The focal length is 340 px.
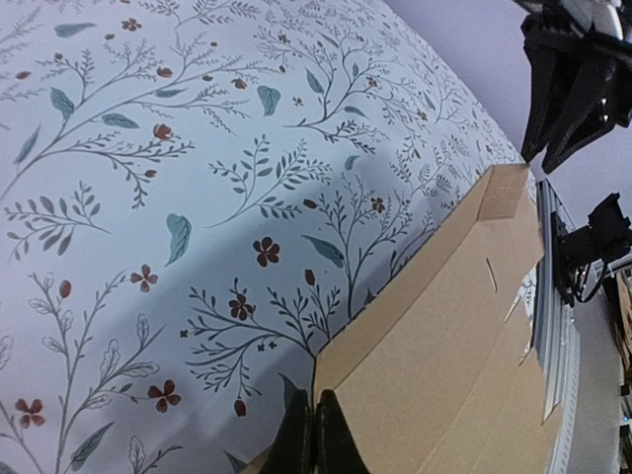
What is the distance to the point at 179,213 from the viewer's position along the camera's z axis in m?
0.17

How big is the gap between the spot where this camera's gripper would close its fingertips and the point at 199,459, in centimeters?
7.6

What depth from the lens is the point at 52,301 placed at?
115mm

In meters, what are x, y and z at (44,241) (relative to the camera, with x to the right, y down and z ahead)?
(-0.124, 0.005, 0.121)

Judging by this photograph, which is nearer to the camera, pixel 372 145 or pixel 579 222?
pixel 372 145

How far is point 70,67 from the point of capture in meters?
0.16

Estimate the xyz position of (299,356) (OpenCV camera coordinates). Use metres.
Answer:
(-0.007, 0.066, 0.169)

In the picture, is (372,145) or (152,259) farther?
(372,145)

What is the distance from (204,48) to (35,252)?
18.9cm

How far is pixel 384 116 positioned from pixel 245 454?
0.30 m

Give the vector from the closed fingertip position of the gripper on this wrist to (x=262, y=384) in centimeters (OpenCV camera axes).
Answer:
(-2.5, 2.2, 5.9)

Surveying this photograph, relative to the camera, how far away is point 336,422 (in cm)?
7.4

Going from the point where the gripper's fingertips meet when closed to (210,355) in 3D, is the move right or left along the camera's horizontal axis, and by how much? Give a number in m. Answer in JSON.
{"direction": "left", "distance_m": 0.048}

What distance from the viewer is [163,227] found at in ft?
0.52

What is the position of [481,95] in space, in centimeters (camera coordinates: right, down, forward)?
(33.5, -27.1, 57.6)

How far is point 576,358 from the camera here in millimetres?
370

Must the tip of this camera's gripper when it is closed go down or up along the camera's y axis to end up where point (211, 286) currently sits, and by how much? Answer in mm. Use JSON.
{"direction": "up", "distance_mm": 25}

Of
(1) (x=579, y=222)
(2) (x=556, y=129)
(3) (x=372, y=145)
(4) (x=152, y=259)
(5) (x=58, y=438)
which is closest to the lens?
(5) (x=58, y=438)

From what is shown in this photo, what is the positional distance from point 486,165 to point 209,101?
0.37 m

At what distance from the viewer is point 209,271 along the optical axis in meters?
0.16

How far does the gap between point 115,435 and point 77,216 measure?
0.333ft

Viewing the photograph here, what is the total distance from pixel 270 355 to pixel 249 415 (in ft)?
0.10

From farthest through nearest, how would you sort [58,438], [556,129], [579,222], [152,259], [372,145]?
[579,222] → [372,145] → [556,129] → [152,259] → [58,438]

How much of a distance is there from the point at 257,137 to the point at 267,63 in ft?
0.28

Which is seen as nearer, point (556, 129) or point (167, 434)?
point (167, 434)

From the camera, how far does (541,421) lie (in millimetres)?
274

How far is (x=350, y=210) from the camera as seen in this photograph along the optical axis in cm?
23.2
